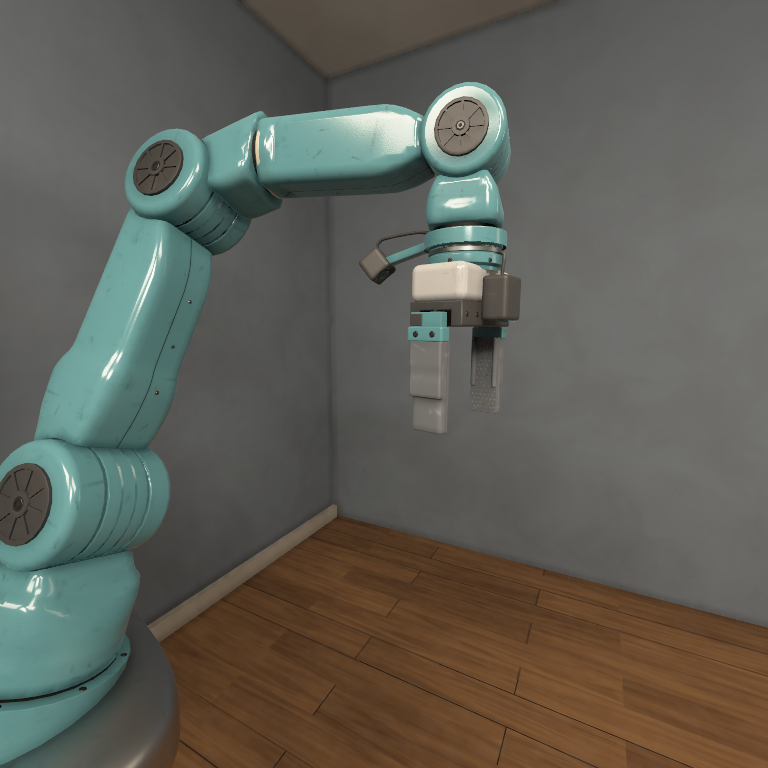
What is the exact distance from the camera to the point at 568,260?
6.313ft

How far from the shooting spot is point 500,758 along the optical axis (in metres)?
1.208

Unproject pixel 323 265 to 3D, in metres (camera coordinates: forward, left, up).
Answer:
(2.498, 0.369, 0.723)

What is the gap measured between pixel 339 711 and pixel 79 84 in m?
2.206

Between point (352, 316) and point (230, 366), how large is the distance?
0.863 meters

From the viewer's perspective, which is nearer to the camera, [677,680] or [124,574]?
[124,574]

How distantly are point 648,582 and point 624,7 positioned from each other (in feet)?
8.310

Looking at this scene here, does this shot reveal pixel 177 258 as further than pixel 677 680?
No

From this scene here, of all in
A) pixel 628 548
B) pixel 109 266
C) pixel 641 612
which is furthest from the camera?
pixel 628 548

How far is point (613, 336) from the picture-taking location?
187.5 centimetres

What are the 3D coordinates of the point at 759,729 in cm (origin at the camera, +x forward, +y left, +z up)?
(129.8, -119.1, -109.6)

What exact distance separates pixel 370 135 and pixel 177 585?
1.977 metres

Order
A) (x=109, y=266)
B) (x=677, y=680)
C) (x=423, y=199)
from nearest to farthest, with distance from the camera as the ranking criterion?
(x=109, y=266) → (x=677, y=680) → (x=423, y=199)

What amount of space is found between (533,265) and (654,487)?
1175 millimetres

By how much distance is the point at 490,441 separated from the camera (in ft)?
7.237

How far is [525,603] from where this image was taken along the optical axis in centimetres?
188.6

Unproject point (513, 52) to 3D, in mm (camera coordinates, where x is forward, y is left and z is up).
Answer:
(1927, -610, 1562)

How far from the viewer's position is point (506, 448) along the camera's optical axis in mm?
2170

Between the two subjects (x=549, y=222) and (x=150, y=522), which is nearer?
(x=150, y=522)

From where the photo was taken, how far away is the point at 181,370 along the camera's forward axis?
1.701 m

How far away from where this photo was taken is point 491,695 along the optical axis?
55.68 inches

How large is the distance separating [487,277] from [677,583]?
87.89 inches

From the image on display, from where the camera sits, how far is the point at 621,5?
1716mm
